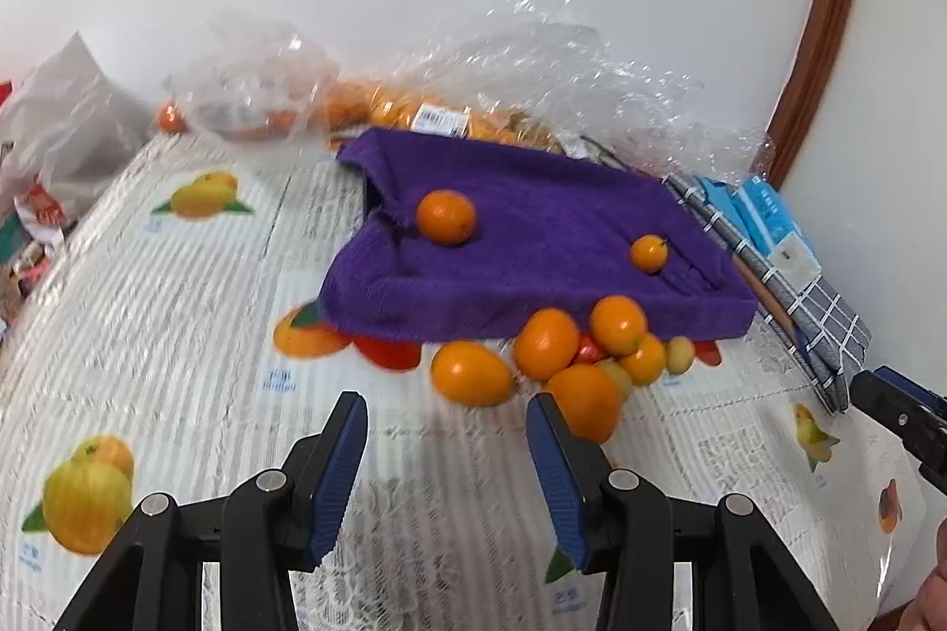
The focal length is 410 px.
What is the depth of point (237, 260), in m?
0.243
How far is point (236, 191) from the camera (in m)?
0.294
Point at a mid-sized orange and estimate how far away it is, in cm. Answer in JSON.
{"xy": [617, 318], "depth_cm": 21.3}
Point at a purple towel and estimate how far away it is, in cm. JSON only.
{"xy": [558, 223], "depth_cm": 35.0}
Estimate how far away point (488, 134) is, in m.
0.415
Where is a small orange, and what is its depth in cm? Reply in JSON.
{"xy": [444, 213], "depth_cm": 27.1}
